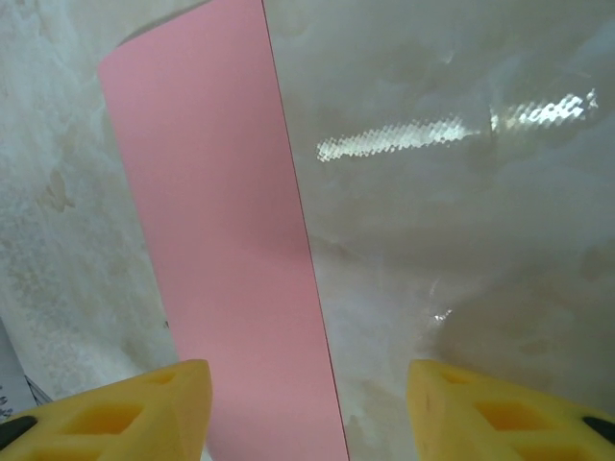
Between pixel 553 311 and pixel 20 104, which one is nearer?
pixel 553 311

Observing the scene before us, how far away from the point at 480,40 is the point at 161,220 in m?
0.142

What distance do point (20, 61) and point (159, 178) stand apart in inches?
5.48

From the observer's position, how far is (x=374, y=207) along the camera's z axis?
0.321 feet

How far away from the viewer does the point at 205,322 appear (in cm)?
17.3

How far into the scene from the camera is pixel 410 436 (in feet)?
0.374

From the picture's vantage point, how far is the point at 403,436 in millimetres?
116

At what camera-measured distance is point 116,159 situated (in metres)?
0.179

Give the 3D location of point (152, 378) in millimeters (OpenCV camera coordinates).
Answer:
(-32, 30, 78)

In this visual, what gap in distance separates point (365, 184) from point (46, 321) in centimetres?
42.4

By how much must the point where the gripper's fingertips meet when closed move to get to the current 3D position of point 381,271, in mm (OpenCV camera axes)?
(19, -25, 9)

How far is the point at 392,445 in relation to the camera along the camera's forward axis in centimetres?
12.0

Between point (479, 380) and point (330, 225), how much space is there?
0.178 feet

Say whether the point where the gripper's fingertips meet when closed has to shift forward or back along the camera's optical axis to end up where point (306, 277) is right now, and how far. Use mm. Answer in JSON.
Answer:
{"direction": "forward", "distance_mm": 28}

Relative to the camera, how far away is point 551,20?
0.211 feet

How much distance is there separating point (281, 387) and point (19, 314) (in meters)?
0.484

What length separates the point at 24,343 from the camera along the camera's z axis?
1.726 ft

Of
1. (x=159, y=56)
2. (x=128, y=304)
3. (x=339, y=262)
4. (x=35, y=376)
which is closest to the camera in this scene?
(x=339, y=262)

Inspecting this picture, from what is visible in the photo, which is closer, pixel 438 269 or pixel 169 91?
pixel 438 269

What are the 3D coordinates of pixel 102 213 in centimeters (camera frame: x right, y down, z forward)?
(-11.4, -1.2, 20.9)

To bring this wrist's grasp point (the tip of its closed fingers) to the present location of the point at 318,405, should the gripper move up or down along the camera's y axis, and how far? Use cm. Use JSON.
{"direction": "down", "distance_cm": 2.8}

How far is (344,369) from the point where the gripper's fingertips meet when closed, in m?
0.033

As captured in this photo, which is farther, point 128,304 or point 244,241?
point 128,304

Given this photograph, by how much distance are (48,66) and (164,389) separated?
0.199 m

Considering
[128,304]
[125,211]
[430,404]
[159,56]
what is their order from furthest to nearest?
[128,304], [125,211], [159,56], [430,404]

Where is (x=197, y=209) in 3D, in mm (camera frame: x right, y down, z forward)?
(-44, -10, 149)

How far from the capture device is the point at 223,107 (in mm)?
122
